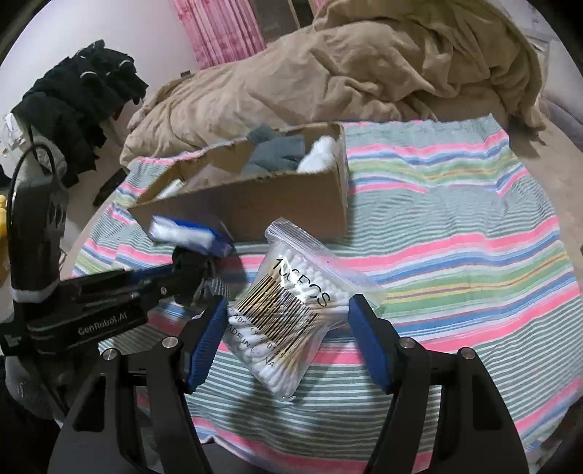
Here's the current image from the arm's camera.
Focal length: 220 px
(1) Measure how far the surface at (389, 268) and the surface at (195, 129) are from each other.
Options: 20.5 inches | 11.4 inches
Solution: 20.5 inches
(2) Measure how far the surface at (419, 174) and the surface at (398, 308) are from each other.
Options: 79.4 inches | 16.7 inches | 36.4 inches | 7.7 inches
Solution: 7.7 inches
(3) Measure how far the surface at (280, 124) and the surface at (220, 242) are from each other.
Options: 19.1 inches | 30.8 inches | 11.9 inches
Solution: 11.9 inches
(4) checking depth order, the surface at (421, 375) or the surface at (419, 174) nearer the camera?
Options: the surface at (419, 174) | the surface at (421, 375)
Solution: the surface at (421, 375)
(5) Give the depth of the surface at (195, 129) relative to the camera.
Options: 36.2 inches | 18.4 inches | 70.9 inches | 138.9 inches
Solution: 18.4 inches
